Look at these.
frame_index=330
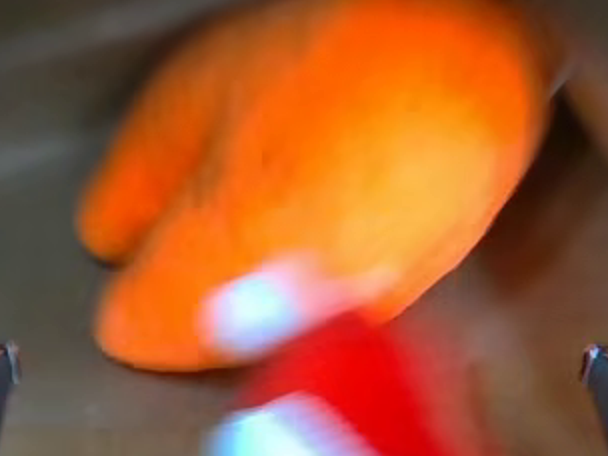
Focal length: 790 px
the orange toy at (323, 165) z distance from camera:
15.7 centimeters
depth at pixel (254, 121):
16.9 centimeters
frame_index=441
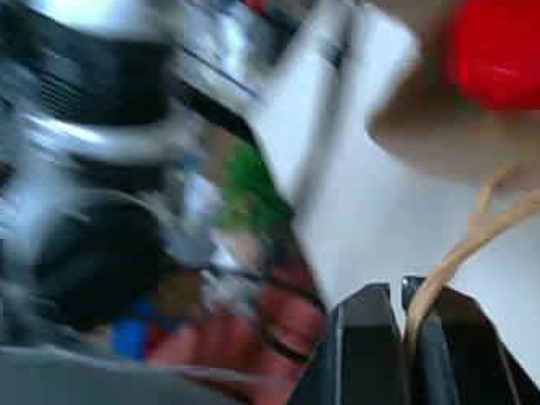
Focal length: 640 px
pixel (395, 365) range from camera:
6.5 centimeters
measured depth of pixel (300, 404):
6.5 centimeters
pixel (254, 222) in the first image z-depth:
16.1 centimeters
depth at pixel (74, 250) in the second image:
28.2 centimeters
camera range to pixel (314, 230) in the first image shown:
15.6 centimeters
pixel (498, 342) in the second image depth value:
6.7 centimeters
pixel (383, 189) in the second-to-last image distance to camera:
15.5 centimeters
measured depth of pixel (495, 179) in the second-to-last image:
16.4 centimeters
